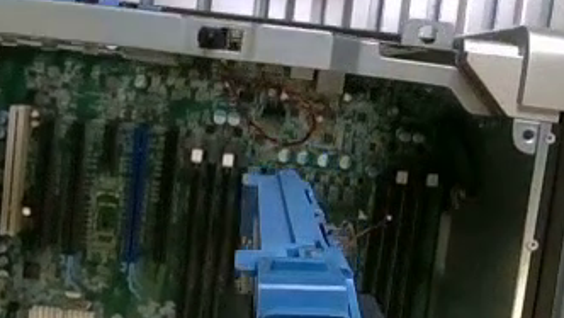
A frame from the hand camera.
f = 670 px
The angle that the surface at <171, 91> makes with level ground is 2°.
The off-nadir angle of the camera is 9°.
